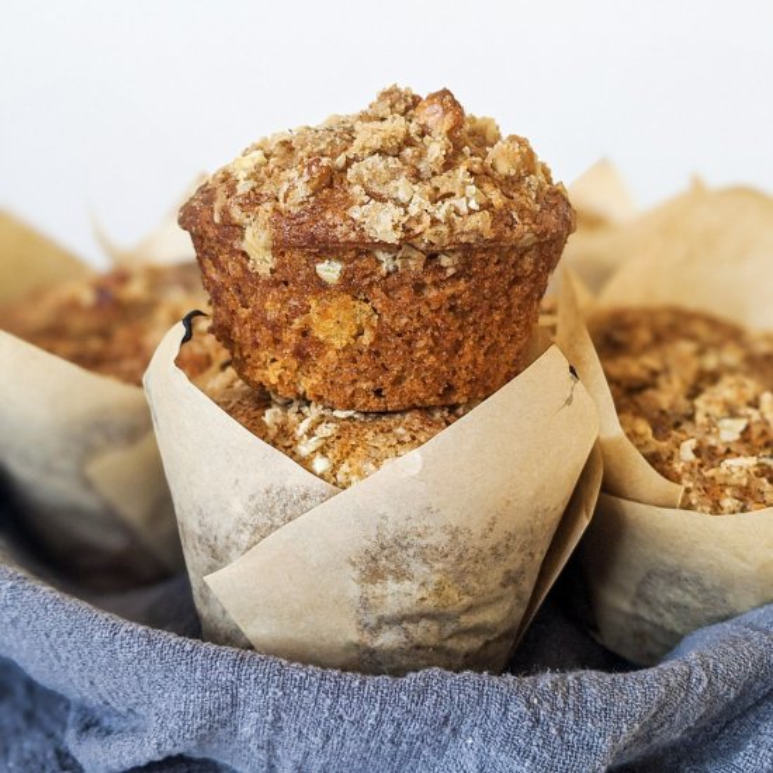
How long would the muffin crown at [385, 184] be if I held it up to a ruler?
6.8 centimeters
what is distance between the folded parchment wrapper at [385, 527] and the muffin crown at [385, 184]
6.2 centimeters
